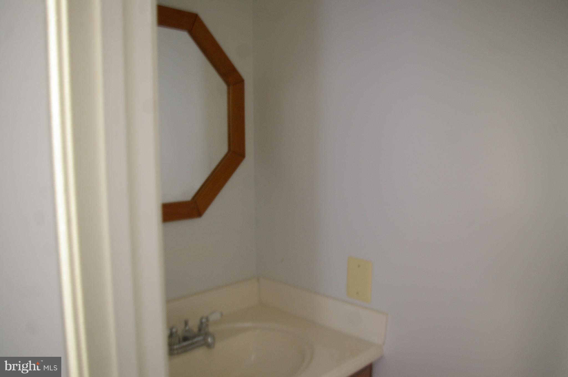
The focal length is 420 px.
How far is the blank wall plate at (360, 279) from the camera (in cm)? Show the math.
Opposite edges: (359, 258), (358, 300)
Actual size ≈ 12.8 cm
Apparent size = √((359 - 358)² + (300 - 258)²) = 42 px
Distance from the camera = focal length · actual size / apparent size = 420 · 12.8 / 42 = 128.0 cm
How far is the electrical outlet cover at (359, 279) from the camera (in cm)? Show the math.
Opposite edges: (360, 258), (359, 301)
Actual size ≈ 12.8 cm
Apparent size = √((360 - 359)² + (301 - 258)²) = 43 px
Distance from the camera = focal length · actual size / apparent size = 420 · 12.8 / 43 = 125.0 cm
